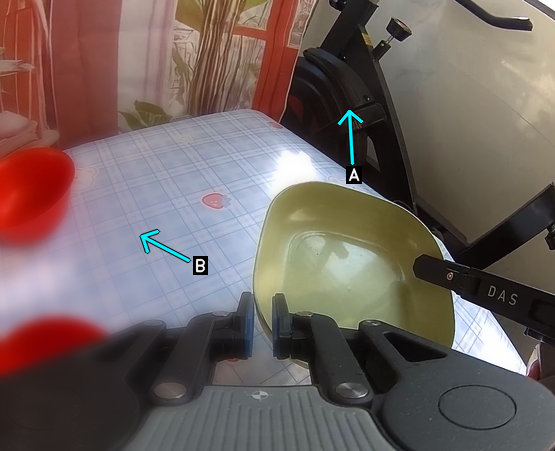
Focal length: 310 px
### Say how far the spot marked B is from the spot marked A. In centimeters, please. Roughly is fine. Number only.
58

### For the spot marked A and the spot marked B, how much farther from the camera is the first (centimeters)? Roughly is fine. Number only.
41

